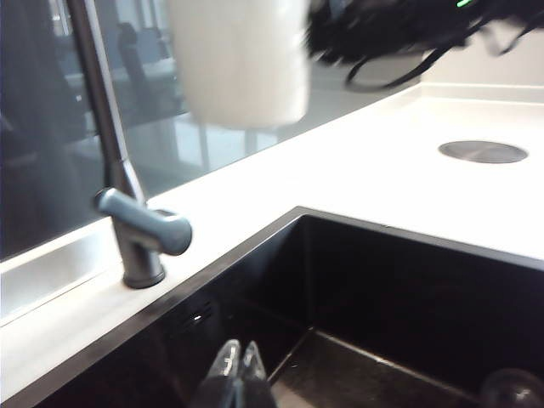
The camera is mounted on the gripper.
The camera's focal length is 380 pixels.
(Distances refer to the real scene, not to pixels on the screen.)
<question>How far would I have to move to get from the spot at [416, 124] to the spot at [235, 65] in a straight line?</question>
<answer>0.922 m</answer>
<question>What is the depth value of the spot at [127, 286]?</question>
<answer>0.424 m</answer>
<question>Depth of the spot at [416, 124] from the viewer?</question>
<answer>1.047 m</answer>
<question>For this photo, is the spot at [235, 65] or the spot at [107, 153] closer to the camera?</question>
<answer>the spot at [235, 65]</answer>
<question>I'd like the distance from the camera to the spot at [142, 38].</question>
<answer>0.467 m</answer>
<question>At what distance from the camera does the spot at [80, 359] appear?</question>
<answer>0.327 m</answer>
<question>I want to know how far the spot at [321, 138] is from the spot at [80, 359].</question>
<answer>0.637 m</answer>
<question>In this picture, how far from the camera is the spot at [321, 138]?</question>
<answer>0.840 m</answer>
